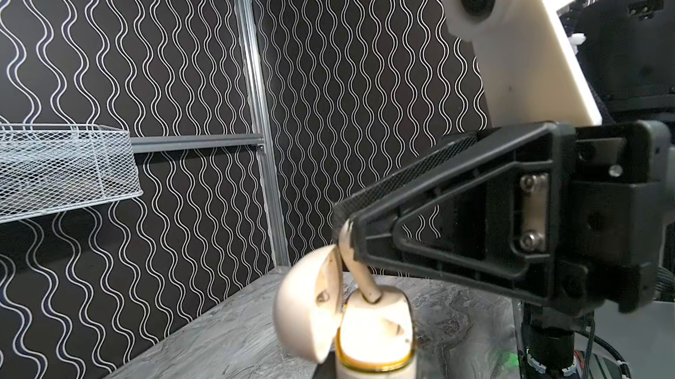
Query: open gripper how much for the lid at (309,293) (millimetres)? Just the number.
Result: 19
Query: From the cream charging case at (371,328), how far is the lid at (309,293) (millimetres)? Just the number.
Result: 19
